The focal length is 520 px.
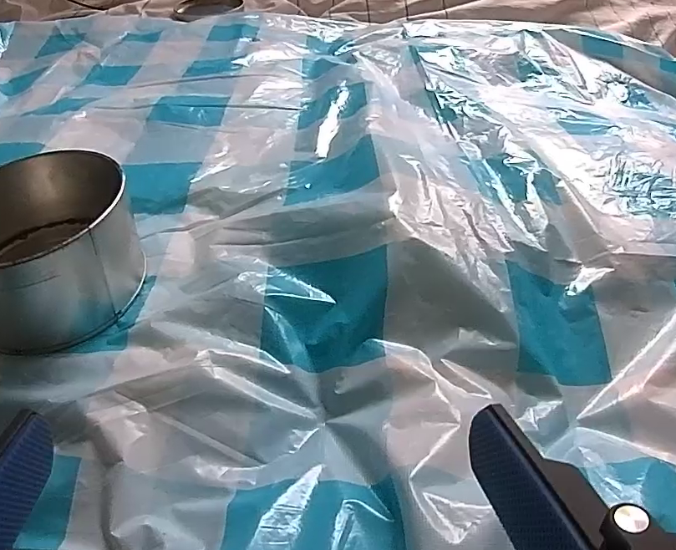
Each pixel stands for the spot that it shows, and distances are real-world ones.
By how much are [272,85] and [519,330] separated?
0.317 metres

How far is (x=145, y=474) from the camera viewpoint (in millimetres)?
155

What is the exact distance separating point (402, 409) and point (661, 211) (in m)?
0.228

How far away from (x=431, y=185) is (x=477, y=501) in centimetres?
17.0

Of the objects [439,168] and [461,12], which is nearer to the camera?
[439,168]

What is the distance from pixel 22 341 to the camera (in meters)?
0.189

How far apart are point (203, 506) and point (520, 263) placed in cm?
17.4

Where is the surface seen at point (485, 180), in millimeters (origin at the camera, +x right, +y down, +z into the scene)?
(87, -54, 288)

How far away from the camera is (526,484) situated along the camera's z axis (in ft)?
0.276

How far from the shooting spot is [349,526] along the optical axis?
0.462 ft

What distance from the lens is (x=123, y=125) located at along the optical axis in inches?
13.64

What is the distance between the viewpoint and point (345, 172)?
0.296m

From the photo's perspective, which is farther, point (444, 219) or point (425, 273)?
point (444, 219)

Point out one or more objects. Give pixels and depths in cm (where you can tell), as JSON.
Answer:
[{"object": "tin", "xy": [42, 272], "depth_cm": 17.5}, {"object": "small round lid", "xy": [209, 7]}, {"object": "plastic sheet", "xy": [426, 256], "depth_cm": 22.1}]

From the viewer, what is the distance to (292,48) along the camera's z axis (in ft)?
1.711

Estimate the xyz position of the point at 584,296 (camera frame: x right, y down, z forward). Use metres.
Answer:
(0.122, 0.010, 0.232)

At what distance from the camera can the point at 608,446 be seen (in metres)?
0.172

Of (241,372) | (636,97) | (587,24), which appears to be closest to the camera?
(241,372)
